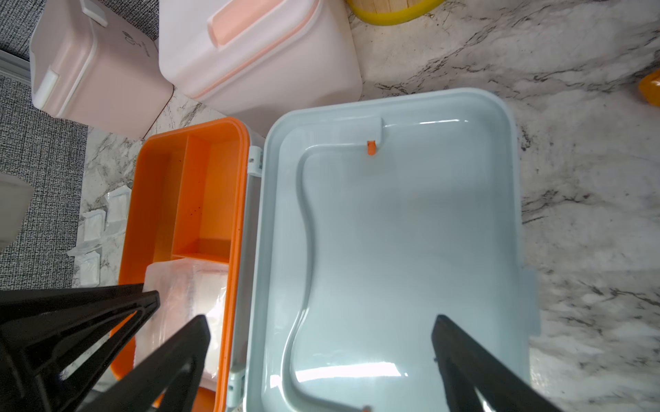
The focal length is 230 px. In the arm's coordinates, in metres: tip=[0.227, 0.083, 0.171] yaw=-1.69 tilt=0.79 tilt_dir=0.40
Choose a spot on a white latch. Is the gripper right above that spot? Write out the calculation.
White latch: pixel (255, 155)
Where the gripper would land: (369, 300)
Gap right in the image ≈ -0.072 m
Gap up in the image ≈ 0.095 m
Image right, in the arm's axes = (cos(yaw), sin(yaw)) = (cos(-1.69), sin(-1.69)) = (-0.119, -0.993)
Image up, in the arm's axes = (-sin(yaw), cos(yaw)) = (0.993, -0.119)
Move = gap right × image right + gap up × image up = -0.072 × (-0.119, -0.993) + 0.095 × (0.993, -0.119) = (0.103, 0.060) m
Target = tip + move = (0.227, 0.083) + (0.103, 0.060) = (0.330, 0.143) m
Distance to move = √(0.103² + 0.060²) = 0.119 m
Lined up (within 0.02 m)? 0.119 ≥ 0.02, so no
